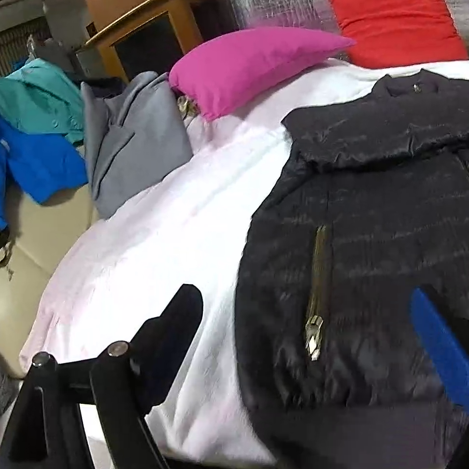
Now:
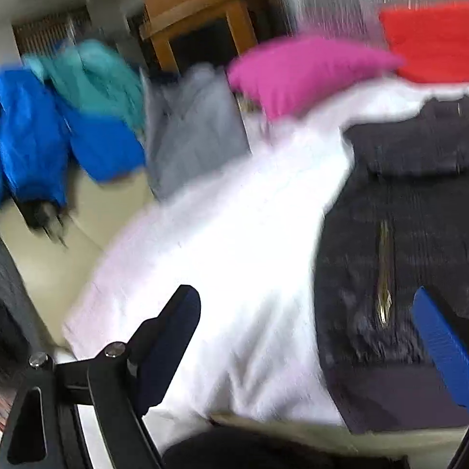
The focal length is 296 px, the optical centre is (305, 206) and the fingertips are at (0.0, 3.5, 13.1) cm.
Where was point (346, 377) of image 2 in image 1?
[273, 422]
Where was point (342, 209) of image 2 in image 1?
[270, 211]
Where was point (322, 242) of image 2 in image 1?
[246, 253]
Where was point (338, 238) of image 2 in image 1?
[264, 249]
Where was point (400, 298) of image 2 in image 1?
[334, 325]
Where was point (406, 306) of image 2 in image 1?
[342, 336]
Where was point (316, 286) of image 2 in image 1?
[237, 310]
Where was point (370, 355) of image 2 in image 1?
[299, 396]
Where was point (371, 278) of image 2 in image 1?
[300, 299]
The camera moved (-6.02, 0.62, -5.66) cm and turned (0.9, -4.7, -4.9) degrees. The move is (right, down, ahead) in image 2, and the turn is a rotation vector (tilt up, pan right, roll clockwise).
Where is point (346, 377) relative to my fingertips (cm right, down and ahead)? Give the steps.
Same point in image 1: (273, 422)
Lens distortion: too large to triangulate
Estimated depth ≈ 23.2 cm
Right of the camera ≈ 3.7 cm
Down from the camera ≈ 15.3 cm
From the fingertips = (right, down, depth) - fingertips = (3.7, 15.3, 23.2) - (0.0, 3.5, 13.1) = (3.7, 11.8, 10.1) cm
Between the fingers? no
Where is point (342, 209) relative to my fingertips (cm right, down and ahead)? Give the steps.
Same point in image 1: (270, 211)
Lens distortion: small
Corrected for the turn = (270, 211) rotated by (-0.9, 4.7, 4.9) degrees = (294, 214)
Parallax in x = 294 - 342 = -48 px
Pixels from centre = 294 - 305 = -11 px
Depth = (focal length * move right - pixels from centre * move ahead) / parallax = (296 * (-6.02) - (-11) * (-5.66)) / (-48) = (-1781.92 - 62.26) / (-48) = -1844.18 / (-48) = 38.4 cm
Right of the camera = (x - centre x) * depth / focal length = (342 - 305) * 38.4 / 296 = 4.8 cm
Down from the camera = (y - centre y) * depth / focal length = (209 - 206) * 38.4 / 296 = 0.4 cm
From the fingertips = (right, down, depth) - fingertips = (4.8, 0.4, 38.4) - (0.0, 3.5, 13.1) = (4.8, -3.1, 25.3) cm
Between the fingers? no
